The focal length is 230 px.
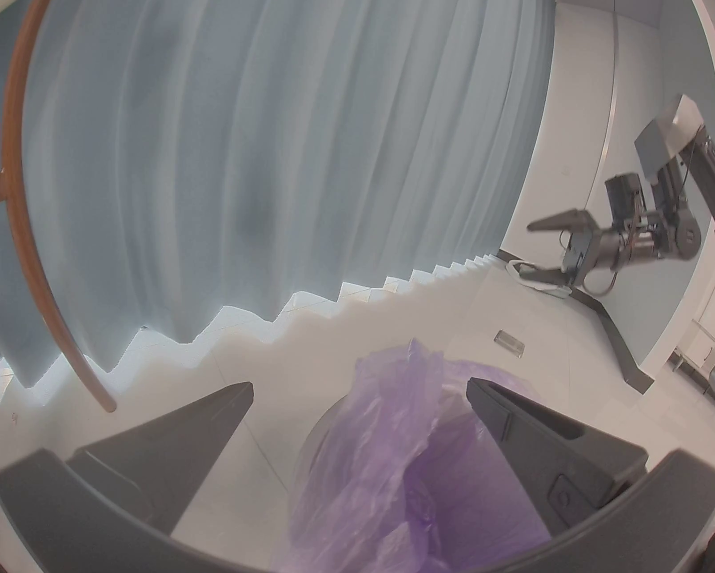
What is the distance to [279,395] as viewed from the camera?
16.34 inches

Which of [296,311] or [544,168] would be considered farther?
[544,168]

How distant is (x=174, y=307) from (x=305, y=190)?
377mm

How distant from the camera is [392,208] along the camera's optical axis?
0.67m

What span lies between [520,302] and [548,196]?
3.341 ft

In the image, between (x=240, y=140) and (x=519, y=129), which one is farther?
(x=519, y=129)

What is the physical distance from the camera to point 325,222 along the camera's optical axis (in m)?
0.57

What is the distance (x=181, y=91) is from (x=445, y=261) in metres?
1.16

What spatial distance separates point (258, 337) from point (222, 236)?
25.2 centimetres

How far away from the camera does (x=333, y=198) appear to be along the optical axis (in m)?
0.54

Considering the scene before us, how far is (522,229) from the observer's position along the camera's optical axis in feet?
5.24

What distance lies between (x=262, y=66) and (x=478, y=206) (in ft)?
3.55

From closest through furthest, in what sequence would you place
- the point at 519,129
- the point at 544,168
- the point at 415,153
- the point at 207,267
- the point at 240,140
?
the point at 240,140 → the point at 207,267 → the point at 415,153 → the point at 519,129 → the point at 544,168

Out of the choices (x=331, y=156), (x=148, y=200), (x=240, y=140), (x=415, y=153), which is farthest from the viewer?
(x=415, y=153)

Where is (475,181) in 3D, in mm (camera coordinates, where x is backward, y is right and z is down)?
(-904, 532, -464)

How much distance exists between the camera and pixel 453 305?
2.938ft

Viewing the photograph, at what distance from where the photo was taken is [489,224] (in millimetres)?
1301

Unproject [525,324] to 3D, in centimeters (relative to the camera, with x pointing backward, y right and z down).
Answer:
(-88.3, 74.7, 17.8)

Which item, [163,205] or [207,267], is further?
[207,267]

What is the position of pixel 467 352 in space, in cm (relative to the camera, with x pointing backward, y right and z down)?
(-65.9, 33.8, 20.5)

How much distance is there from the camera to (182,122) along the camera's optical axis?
22.6 centimetres

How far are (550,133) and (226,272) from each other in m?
2.22

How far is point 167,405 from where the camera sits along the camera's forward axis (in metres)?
0.31
